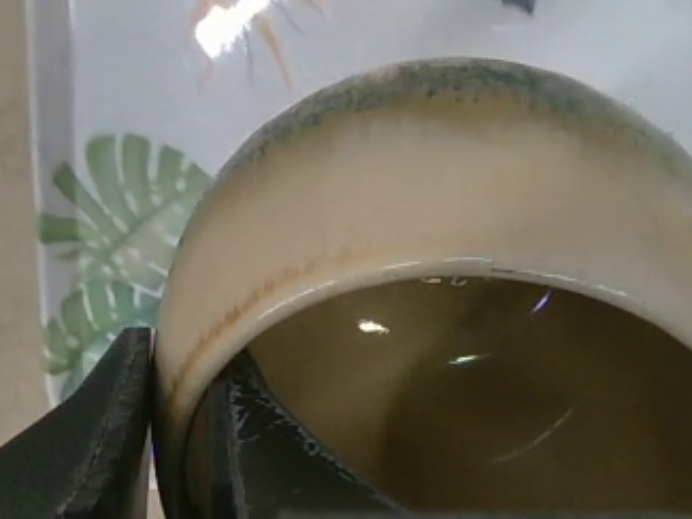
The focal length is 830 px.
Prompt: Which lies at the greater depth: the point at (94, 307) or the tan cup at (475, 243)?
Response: the point at (94, 307)

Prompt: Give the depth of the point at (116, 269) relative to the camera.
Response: 35.9 cm

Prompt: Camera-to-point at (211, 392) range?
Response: 11.2 cm

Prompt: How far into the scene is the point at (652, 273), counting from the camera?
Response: 10.7 cm

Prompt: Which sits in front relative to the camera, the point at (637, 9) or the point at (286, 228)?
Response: the point at (286, 228)

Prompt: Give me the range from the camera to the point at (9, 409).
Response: 40.3 cm

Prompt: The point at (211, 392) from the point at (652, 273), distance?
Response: 5.8 cm

